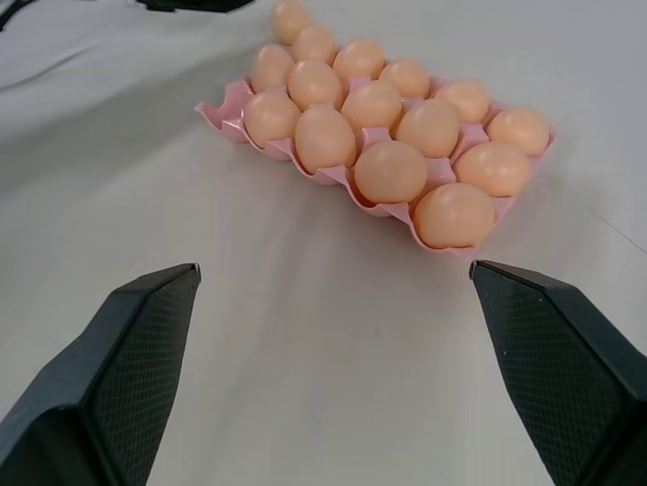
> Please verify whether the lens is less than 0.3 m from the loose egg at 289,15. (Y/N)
N
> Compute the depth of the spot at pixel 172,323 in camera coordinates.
Approx. 0.083 m
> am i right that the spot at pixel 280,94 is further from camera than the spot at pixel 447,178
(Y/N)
Y
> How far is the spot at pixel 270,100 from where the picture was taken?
Approx. 0.266 m
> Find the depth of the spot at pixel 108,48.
Approx. 0.399 m
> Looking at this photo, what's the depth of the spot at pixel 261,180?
Approx. 0.281 m
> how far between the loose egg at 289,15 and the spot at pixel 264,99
Approx. 0.142 m
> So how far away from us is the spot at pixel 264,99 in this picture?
Approx. 0.267 m
